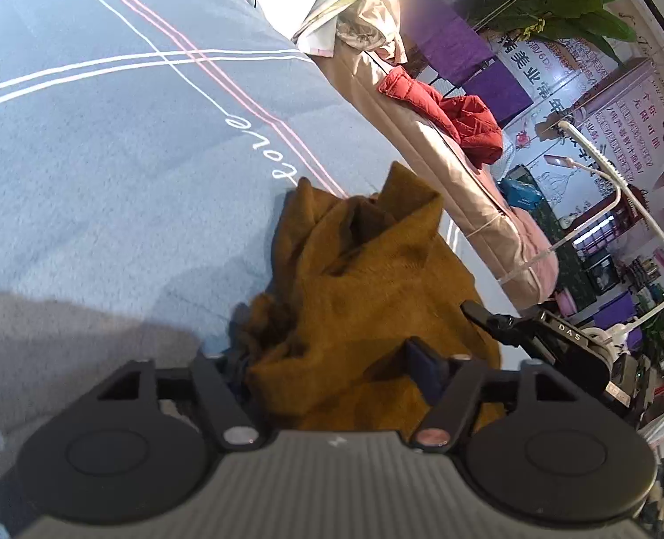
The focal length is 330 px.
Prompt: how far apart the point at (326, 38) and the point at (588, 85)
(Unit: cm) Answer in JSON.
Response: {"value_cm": 321.6}

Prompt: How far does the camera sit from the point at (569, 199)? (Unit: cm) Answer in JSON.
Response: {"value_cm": 289.5}

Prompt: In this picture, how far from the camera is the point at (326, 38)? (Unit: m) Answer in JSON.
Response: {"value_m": 0.800}

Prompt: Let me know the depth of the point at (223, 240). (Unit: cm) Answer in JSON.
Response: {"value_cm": 13.7}

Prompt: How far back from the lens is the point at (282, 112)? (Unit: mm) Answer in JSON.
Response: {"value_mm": 201}

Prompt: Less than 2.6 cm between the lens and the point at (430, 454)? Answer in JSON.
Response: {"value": false}

